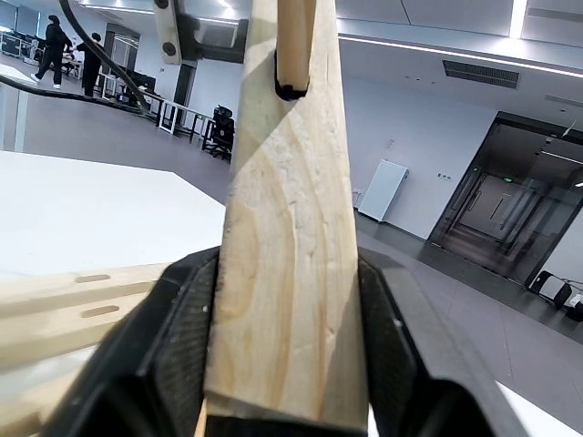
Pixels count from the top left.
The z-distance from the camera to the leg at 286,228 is 0.084 m.
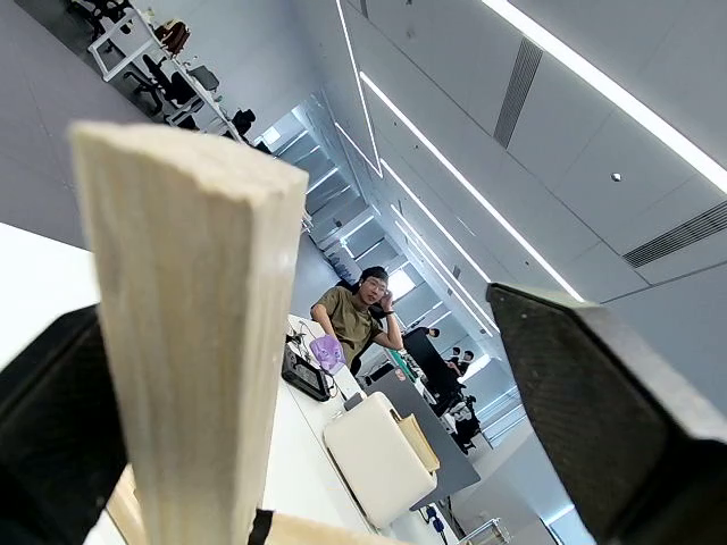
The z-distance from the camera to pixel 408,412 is 0.931 m.
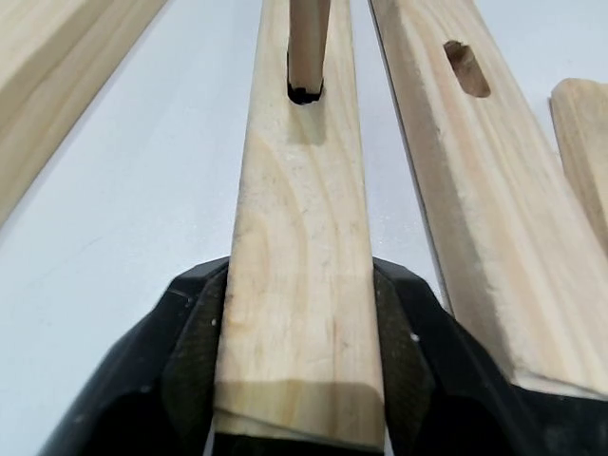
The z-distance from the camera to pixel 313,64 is 0.090 m.
